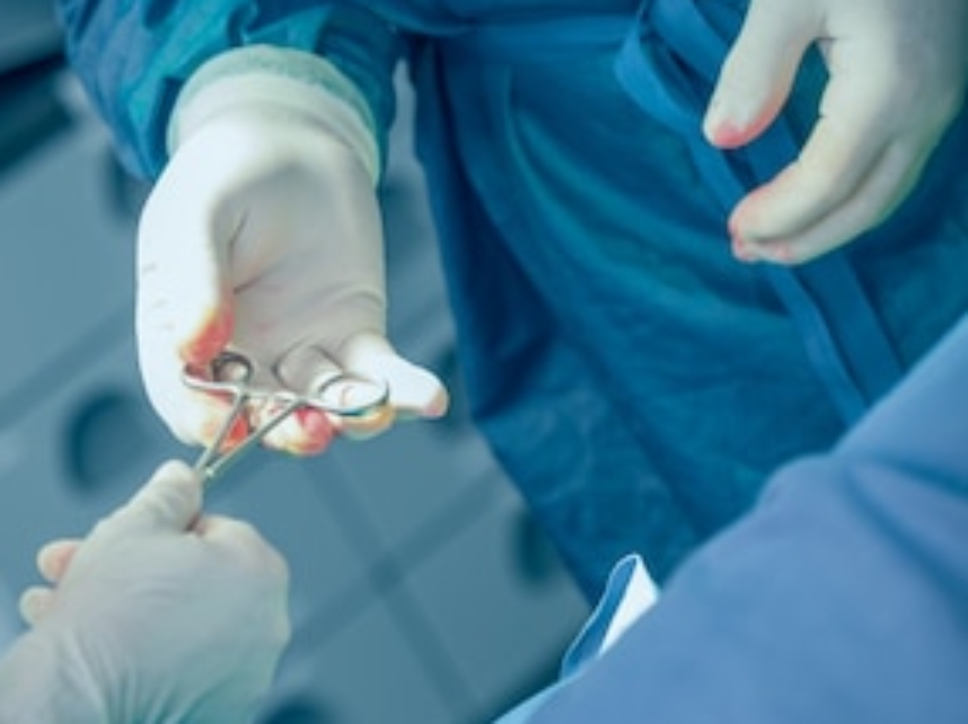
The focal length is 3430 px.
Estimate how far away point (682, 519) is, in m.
1.821
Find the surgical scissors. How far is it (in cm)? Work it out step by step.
Location: (272, 404)
Edges: (194, 390), (387, 387)
Apparent size = sqrt((387 - 194)^2 + (390 - 387)^2) = 193 px
Physical size ≈ 8.4 cm
Depth = focal length * physical size / apparent size = 3430 * 8.4 / 193 = 149.3 cm
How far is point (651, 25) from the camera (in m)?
1.589
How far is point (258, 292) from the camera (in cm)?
160.4
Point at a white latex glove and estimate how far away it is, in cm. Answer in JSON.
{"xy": [106, 678], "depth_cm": 132.5}
